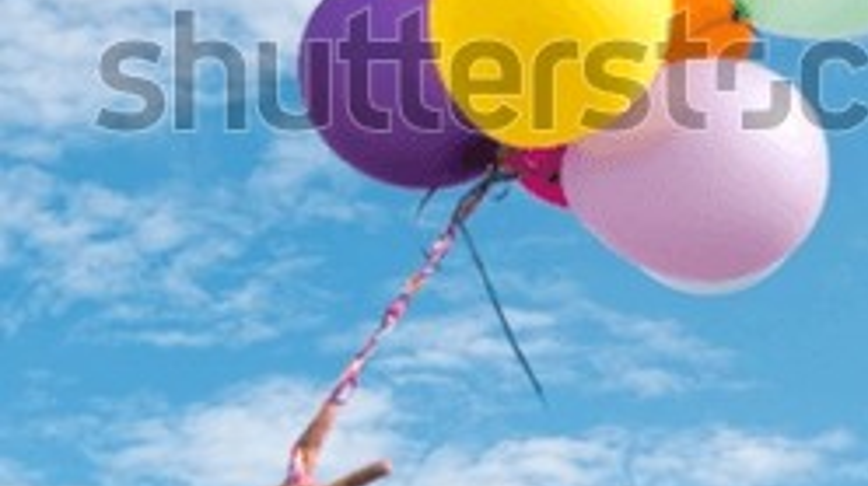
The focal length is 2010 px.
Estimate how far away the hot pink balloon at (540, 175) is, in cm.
492.2
